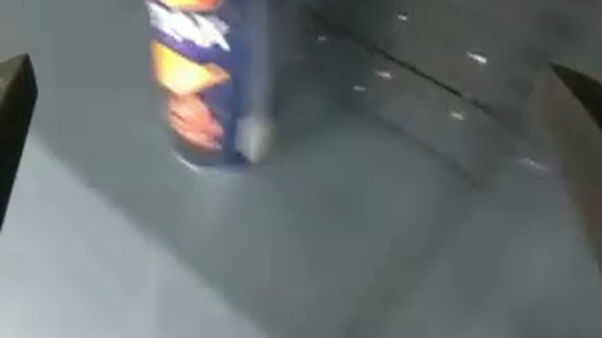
the chip can at column 215, row 1 camera distance: 11.2 in.
lens-to-surface at column 337, row 149 distance: 17.1 in.
depth reading for the surface at column 237, row 97: 13.9 in.
depth at the surface at column 65, row 189: 15.8 in.
the surface at column 403, row 191 distance to camera: 16.6 in.
viewer distance to the surface at column 233, row 211: 15.9 in.
distance from camera to the surface at column 17, row 241: 14.9 in.
the surface at column 17, row 241 ↔ the chip can at column 215, row 1 distance: 7.8 in.
